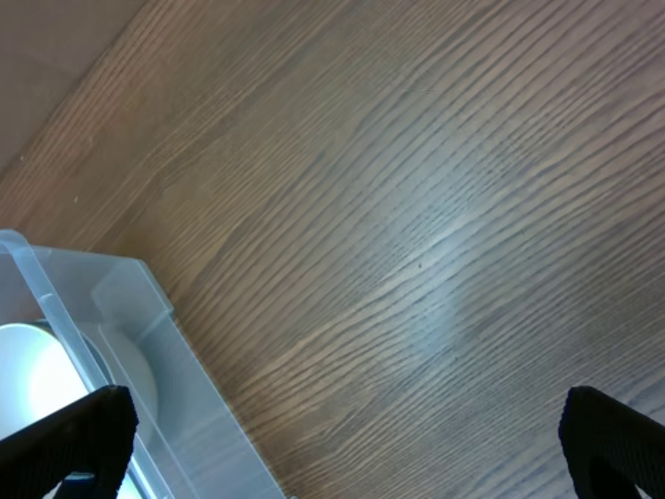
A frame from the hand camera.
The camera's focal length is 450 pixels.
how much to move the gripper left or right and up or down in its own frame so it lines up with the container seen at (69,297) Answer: left by 20.4 centimeters, down by 10.1 centimeters
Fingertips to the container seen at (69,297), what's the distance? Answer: 31.3 centimeters
